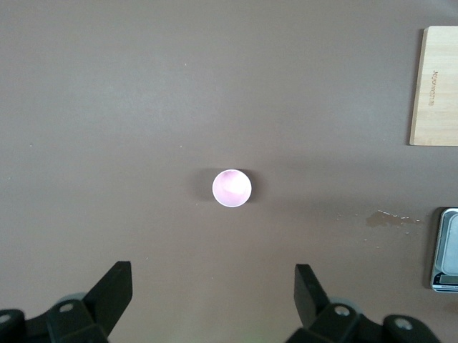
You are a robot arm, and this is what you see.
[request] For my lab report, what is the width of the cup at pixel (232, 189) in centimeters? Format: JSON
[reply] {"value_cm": 8.5}
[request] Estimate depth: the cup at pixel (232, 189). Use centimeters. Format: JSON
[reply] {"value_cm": 63.2}
